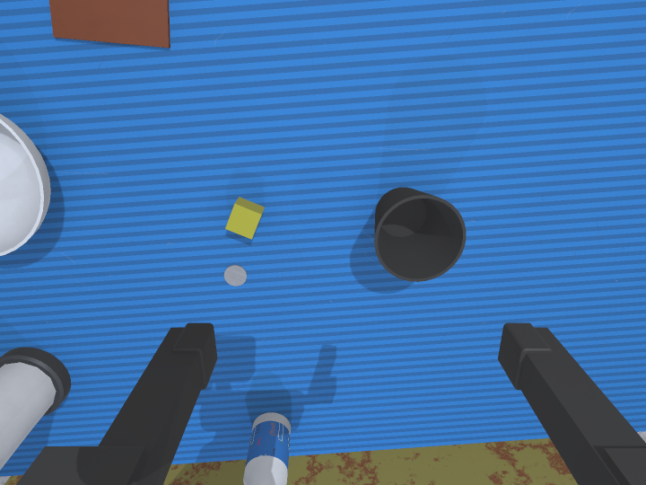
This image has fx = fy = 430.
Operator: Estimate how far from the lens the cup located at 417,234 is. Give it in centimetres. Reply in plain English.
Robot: The camera depth at the cup located at 417,234 is 46.5 cm.
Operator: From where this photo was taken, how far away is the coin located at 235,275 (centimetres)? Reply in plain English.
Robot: Judging by eye, the coin located at 235,275 is 48.7 cm from the camera.
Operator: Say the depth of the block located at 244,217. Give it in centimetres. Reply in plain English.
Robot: In camera coordinates, the block located at 244,217 has a depth of 43.6 cm.
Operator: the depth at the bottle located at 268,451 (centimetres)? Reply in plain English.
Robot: Relative to the camera, the bottle located at 268,451 sits at a depth of 49.7 cm.
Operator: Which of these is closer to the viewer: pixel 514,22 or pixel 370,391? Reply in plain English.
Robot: Comparing pixel 514,22 with pixel 370,391, the nearer to the camera is pixel 514,22.
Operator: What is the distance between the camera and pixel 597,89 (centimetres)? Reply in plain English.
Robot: The estimated depth of pixel 597,89 from the camera is 42.8 cm.
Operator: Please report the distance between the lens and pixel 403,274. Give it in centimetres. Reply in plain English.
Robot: Pixel 403,274 has a depth from the camera of 40.2 cm.
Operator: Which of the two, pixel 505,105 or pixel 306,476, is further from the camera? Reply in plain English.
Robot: Measured from the camera, the farther of pixel 505,105 and pixel 306,476 is pixel 306,476.
